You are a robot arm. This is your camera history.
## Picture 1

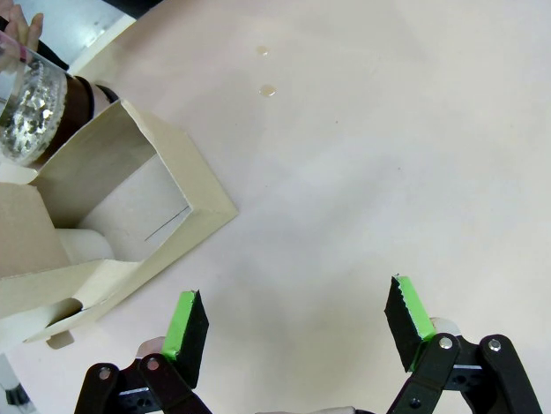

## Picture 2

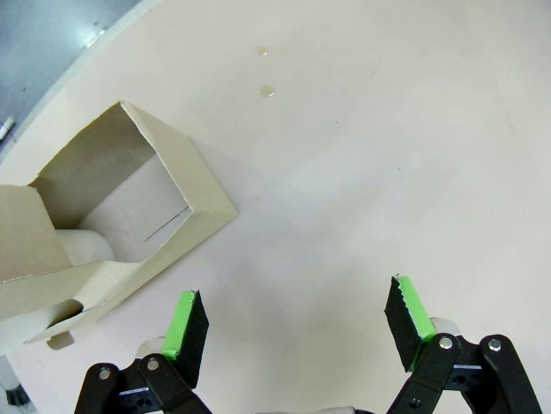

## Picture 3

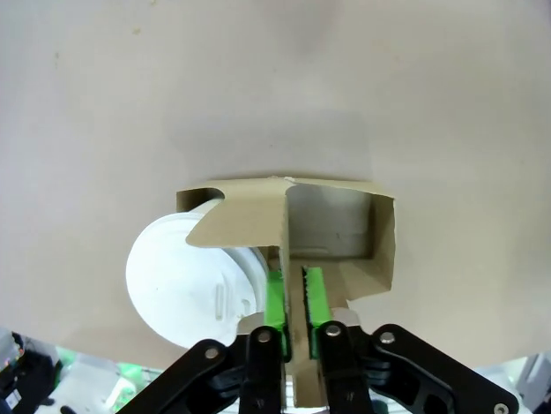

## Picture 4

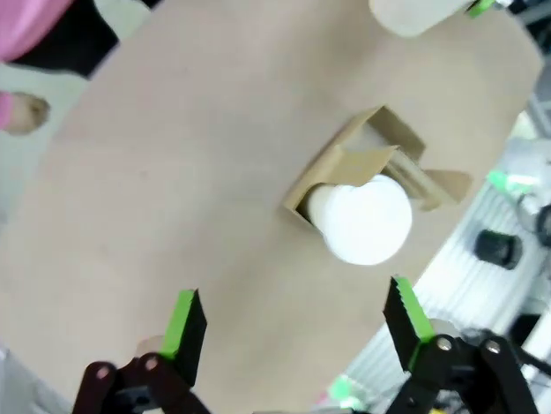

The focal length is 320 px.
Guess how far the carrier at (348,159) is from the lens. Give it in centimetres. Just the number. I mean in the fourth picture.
33.7
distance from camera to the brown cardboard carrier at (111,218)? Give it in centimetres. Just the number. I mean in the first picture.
26.8
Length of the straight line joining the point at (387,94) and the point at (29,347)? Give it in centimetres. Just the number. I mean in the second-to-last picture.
255.6
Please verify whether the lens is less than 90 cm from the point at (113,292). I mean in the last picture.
yes
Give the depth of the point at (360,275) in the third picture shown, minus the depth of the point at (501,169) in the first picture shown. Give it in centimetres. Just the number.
8.6
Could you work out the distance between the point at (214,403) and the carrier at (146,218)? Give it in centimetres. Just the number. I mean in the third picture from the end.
17.5
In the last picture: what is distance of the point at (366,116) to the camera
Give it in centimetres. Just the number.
41.9
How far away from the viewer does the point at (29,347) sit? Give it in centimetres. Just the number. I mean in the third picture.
163.5
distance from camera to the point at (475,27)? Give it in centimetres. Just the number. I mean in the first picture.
22.9
